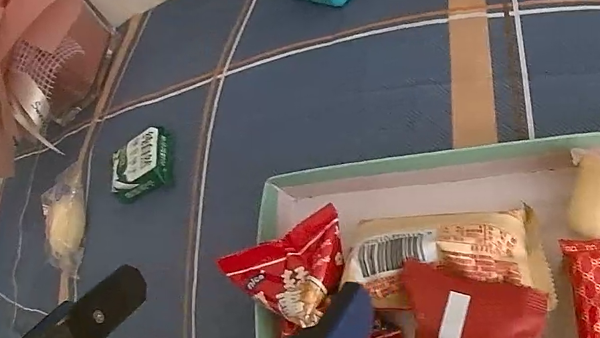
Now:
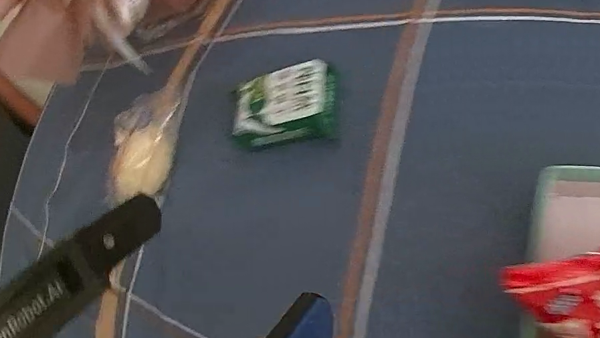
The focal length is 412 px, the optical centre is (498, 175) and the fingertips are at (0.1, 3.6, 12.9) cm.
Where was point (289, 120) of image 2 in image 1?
[139, 176]
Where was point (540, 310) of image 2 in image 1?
[247, 288]
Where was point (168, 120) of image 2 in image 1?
[75, 189]
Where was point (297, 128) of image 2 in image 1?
[146, 181]
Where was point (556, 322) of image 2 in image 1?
[254, 297]
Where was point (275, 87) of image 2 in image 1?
[131, 152]
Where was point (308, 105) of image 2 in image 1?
[149, 162]
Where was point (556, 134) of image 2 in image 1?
[304, 146]
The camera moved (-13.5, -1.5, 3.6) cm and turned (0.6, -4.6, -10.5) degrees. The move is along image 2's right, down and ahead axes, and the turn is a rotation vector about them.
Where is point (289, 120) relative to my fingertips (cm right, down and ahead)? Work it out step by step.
Same point in image 1: (139, 176)
Lens distortion: too large to triangulate
Depth by eye ≈ 21.5 cm
Right of the camera ≈ -12.1 cm
Down from the camera ≈ -3.2 cm
Offset = (right, down, depth) - fingertips = (-12.1, -3.2, 21.5) - (0.1, 3.6, 12.9) = (-12.2, -6.8, 8.6) cm
Is that point where the fingertips would close? no
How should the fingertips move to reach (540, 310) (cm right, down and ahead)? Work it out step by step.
Same point in image 1: (247, 288)
Lens distortion: too large to triangulate
Depth by eye ≈ 14.5 cm
Right of the camera ≈ 1.5 cm
Down from the camera ≈ 4.9 cm
Offset = (right, down, depth) - fingertips = (1.5, 4.9, 14.5) - (0.1, 3.6, 12.9) = (1.4, 1.3, 1.6) cm
Is that point where the fingertips would close? maybe
